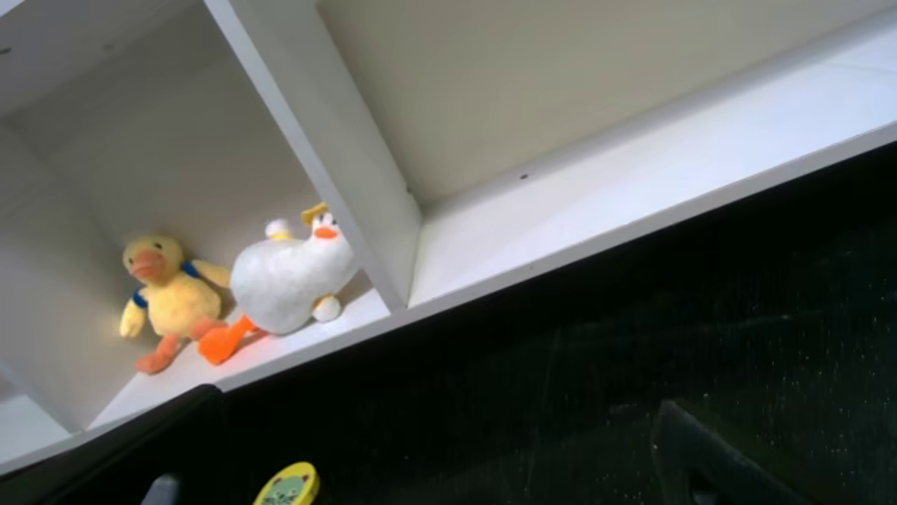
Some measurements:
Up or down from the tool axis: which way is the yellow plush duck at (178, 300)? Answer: down
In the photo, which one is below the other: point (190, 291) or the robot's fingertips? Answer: the robot's fingertips
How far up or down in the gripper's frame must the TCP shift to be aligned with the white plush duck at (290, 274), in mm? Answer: 101mm down
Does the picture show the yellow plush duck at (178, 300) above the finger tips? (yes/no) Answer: yes
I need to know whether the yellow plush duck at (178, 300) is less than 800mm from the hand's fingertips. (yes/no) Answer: yes
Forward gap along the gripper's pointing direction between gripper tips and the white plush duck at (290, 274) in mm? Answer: 223mm
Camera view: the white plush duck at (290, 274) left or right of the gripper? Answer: left
